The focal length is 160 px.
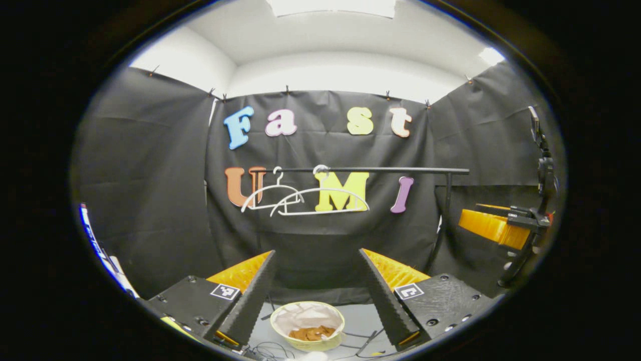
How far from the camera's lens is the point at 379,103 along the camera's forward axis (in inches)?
35.60

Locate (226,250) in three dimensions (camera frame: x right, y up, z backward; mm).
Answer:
(-673, -550, -929)

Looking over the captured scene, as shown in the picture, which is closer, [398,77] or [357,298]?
[357,298]

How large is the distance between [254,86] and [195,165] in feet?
2.56

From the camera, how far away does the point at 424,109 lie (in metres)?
0.85

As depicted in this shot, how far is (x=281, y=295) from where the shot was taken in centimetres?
88.1

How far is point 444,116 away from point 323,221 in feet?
3.89

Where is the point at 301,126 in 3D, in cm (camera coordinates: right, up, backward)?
(-11.1, 40.3, -92.6)

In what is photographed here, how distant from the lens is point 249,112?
914 millimetres

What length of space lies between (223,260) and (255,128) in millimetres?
1109

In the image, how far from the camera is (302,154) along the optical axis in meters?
0.93

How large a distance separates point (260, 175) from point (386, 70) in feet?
5.65

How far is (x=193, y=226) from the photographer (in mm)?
744

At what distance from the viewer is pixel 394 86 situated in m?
0.91

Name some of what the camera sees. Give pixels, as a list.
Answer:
- black horizontal clothes rail [371, 170]
- crumpled brown garment [312, 332]
- pale grey floor [358, 321]

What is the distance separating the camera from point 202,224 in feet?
2.70

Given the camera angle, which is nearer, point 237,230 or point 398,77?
point 237,230
